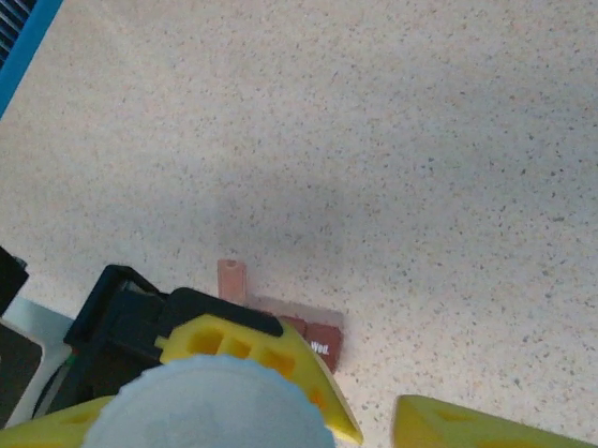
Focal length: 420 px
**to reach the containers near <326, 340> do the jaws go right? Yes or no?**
Yes

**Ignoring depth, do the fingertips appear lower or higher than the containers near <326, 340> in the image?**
Lower

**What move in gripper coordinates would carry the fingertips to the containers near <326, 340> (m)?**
0.053 meters to the right, 0.131 meters down, 0.204 meters forward

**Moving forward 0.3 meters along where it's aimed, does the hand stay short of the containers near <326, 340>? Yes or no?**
No

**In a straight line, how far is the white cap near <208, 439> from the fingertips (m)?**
Approximately 0.032 meters

